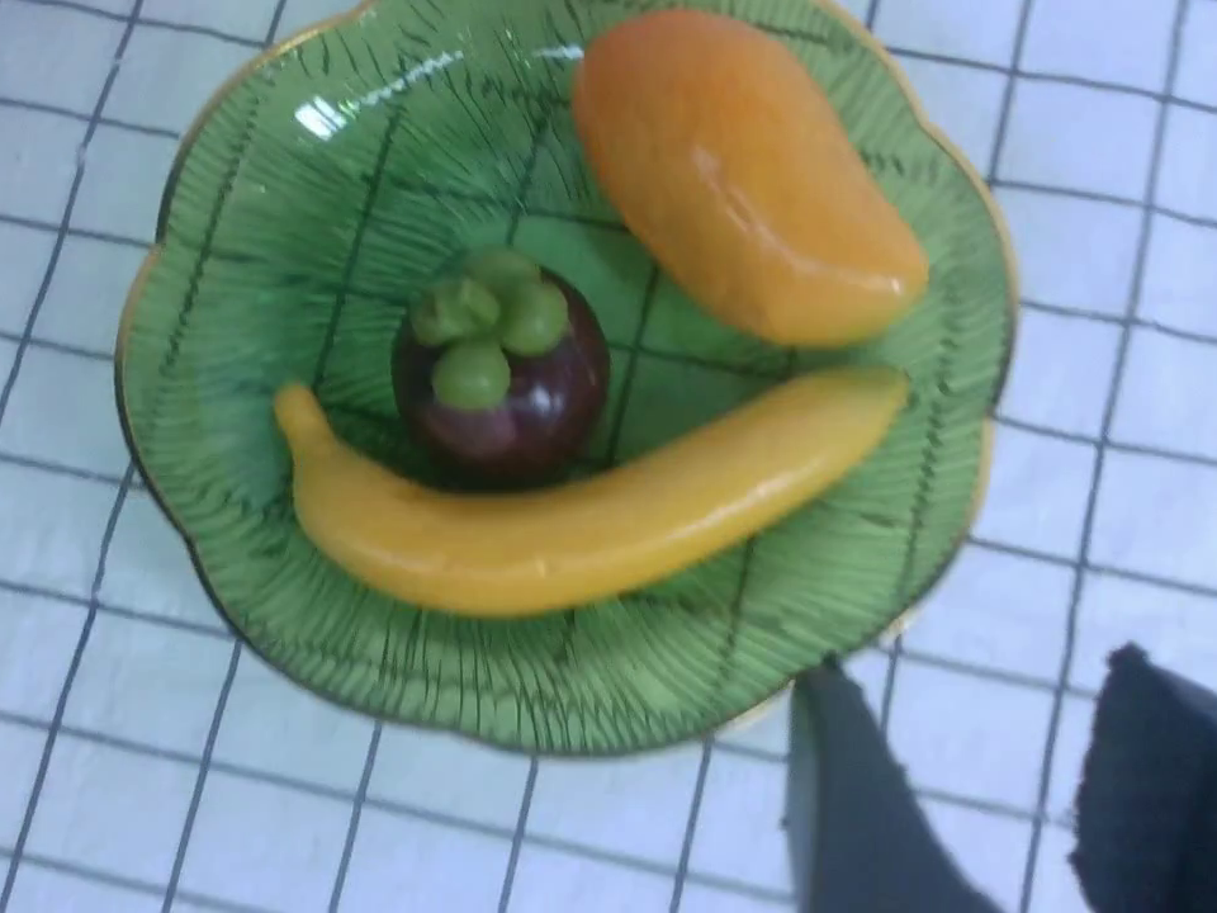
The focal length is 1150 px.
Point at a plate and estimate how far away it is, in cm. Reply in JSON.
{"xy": [382, 154], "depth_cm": 37.6}
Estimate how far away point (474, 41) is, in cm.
35.9
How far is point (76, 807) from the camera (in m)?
0.347
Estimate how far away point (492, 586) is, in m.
0.316
